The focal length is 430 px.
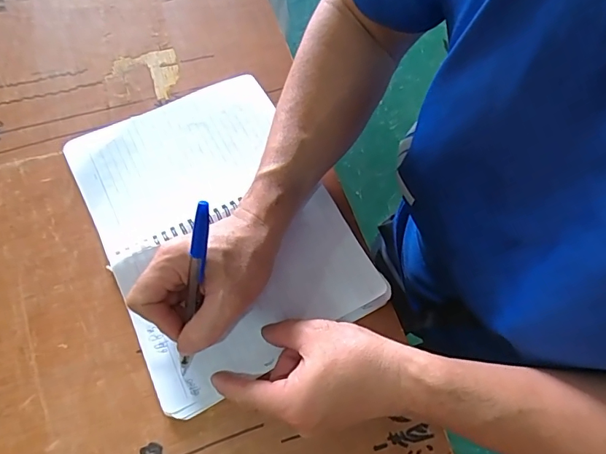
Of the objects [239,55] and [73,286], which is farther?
[239,55]

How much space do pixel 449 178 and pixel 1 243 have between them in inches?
15.26

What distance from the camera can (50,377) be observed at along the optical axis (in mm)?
348

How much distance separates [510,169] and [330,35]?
19.0 cm

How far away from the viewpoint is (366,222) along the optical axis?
1.607 meters

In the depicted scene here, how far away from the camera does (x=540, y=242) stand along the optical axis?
262 mm

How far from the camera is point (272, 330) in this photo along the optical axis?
1.166 ft

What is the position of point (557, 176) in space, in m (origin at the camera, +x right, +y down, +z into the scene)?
(0.138, -0.027, 0.234)

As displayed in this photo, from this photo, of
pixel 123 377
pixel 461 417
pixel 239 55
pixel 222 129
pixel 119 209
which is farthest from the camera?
pixel 239 55

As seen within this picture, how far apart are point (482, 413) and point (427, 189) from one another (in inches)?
6.62

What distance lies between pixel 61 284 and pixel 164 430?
0.154 metres

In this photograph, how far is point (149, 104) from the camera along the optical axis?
0.465 metres

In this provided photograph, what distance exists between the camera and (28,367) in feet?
1.151

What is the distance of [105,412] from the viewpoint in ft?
1.113

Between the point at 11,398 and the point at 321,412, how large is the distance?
0.806 ft

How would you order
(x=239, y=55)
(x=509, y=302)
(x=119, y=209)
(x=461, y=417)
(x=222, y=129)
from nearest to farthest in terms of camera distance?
(x=461, y=417) < (x=509, y=302) < (x=119, y=209) < (x=222, y=129) < (x=239, y=55)

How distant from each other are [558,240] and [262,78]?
0.353m

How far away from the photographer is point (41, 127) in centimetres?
44.3

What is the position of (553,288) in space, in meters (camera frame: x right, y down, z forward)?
(0.151, 0.037, 0.260)

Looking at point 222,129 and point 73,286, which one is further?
point 222,129

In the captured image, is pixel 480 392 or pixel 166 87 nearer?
pixel 480 392

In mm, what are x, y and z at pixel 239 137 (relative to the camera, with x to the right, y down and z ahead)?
(-64, -91, 442)

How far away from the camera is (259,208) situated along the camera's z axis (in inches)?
13.46
